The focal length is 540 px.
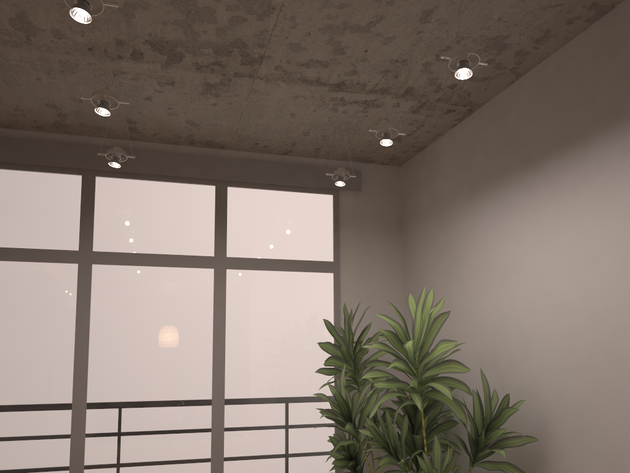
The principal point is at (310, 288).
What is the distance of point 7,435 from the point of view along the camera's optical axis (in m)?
3.87

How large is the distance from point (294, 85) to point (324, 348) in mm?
1845

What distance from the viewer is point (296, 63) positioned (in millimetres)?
3153

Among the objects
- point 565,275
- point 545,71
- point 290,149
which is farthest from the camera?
point 290,149

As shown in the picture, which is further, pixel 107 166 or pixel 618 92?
pixel 107 166

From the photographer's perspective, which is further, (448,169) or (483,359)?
(448,169)

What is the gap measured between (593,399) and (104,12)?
10.1 feet

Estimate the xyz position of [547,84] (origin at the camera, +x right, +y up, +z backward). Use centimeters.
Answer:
(135, 117, -310)

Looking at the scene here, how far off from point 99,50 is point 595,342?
306 cm

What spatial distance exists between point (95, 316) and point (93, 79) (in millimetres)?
1709

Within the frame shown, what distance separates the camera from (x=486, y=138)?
3.67m

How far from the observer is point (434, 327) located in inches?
122

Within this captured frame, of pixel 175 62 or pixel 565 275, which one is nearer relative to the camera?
pixel 565 275

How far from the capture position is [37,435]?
12.9 ft

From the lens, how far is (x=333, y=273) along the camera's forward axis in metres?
4.67

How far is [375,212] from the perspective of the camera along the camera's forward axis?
485cm

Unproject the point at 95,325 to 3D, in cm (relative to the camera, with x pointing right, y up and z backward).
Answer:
(-163, -27, -411)

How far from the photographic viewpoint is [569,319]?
114 inches

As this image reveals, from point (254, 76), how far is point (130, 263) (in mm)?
1771

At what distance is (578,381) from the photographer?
111 inches

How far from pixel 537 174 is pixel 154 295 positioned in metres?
2.86

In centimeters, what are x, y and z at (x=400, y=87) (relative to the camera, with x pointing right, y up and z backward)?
(57, 128, -345)

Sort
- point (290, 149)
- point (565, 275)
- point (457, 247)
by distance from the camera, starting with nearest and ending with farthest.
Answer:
point (565, 275) → point (457, 247) → point (290, 149)
